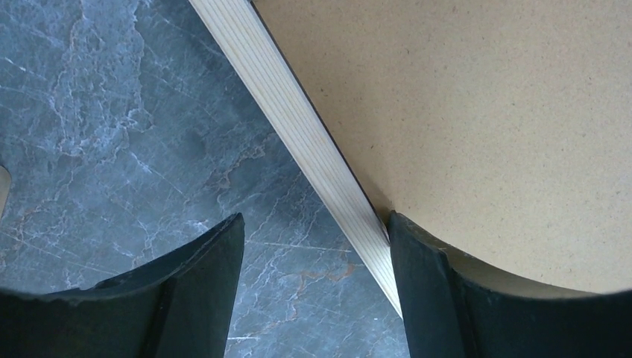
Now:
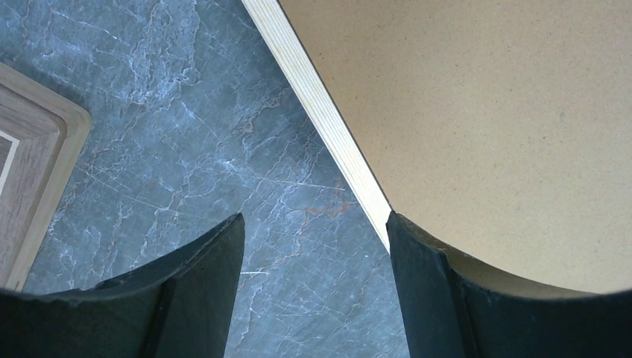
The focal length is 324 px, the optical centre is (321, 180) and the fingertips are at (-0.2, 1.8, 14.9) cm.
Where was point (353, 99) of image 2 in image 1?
[368, 149]
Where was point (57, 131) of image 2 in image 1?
out of view
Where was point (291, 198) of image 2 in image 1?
[283, 262]
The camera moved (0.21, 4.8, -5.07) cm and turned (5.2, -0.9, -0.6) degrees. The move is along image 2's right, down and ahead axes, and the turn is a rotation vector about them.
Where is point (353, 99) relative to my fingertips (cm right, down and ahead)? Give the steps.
Same point in image 1: (368, 149)
Lens distortion: small
Without the rotation = (368, 149) rotated by (-5.2, 0.9, 0.6) degrees = (373, 179)
Disparity in y = 179 - 99 = 80 px
Pixels from centre = 179 - 180 = -1 px
Depth = (focal length * move down - pixels from centre * move ahead) / disparity = (324 * 4.8 - (-1) * (-5.07)) / 80 = (1555.2 - 5.07) / 80 = 1550.13 / 80 = 19.4 cm
Right of the camera = (x - centre x) * depth / focal length = (353 - 321) * 19.4 / 324 = 1.9 cm
Down from the camera = (y - centre y) * depth / focal length = (99 - 180) * 19.4 / 324 = -4.8 cm
From the fingertips = (right, down, depth) - fingertips = (1.9, -4.8, 19.4) - (-0.2, 1.8, 14.9) = (2.1, -6.6, 4.5) cm
Is that point where the fingertips would close? no
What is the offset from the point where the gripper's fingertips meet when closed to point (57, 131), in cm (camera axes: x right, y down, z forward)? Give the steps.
Same point in image 1: out of view, so can't triangulate
Depth ≈ 17.9 cm
Right of the camera ≈ -14.8 cm
Down from the camera ≈ -2.7 cm
From the fingertips = (right, down, depth) - fingertips = (-14.8, -2.7, 17.9) - (-0.2, 1.8, 14.9) = (-14.6, -4.5, 3.0) cm
Is that point where the fingertips would close? no
